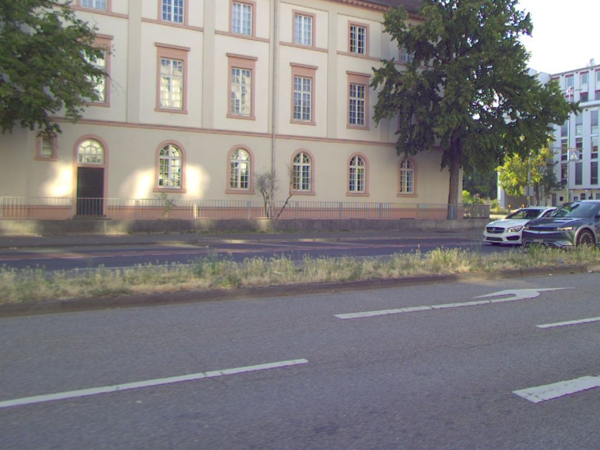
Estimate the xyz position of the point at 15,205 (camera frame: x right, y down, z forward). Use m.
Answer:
(-11.99, -0.84, 23.38)

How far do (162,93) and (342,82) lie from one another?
10.9 meters

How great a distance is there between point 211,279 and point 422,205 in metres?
26.3

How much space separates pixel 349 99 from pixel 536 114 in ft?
35.6

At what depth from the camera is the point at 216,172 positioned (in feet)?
89.4

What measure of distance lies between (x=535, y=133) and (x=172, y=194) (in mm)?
19952

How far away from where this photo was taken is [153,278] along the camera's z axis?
790 cm

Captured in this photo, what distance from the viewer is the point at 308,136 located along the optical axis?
29.2m

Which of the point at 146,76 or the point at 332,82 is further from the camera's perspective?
the point at 332,82

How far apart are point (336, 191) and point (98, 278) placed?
75.4 feet

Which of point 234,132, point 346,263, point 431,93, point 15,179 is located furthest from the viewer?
point 431,93

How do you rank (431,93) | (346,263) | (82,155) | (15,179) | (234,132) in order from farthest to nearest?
1. (431,93)
2. (234,132)
3. (82,155)
4. (15,179)
5. (346,263)

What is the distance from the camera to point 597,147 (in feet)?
238

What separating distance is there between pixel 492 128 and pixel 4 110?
73.0 ft

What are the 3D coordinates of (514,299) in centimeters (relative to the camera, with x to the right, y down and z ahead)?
(316, 105, 758)

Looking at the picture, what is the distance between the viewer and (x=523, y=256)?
11003mm

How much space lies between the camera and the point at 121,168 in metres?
25.4

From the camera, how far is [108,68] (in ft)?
82.2

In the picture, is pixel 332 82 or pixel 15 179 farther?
pixel 332 82

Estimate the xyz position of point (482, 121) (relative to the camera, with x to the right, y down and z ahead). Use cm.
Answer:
(975, -530, 2714)

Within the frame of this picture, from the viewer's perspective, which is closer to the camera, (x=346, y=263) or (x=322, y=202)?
(x=346, y=263)

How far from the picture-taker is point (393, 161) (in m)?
31.6

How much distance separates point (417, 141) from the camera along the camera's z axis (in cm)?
2826
